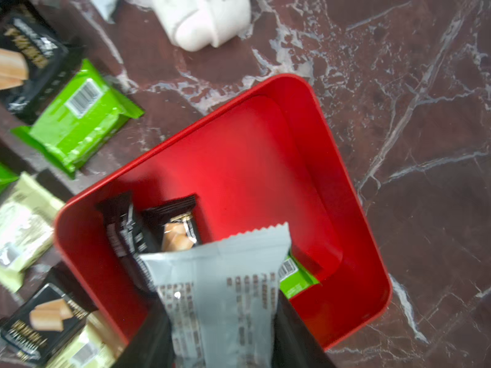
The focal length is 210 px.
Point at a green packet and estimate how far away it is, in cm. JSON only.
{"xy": [90, 110], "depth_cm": 15.8}
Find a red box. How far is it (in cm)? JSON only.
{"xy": [257, 160], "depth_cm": 19.0}
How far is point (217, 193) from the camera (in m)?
0.189
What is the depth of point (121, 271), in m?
0.171
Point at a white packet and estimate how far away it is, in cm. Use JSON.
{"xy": [217, 281], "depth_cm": 7.5}
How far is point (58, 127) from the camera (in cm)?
15.8
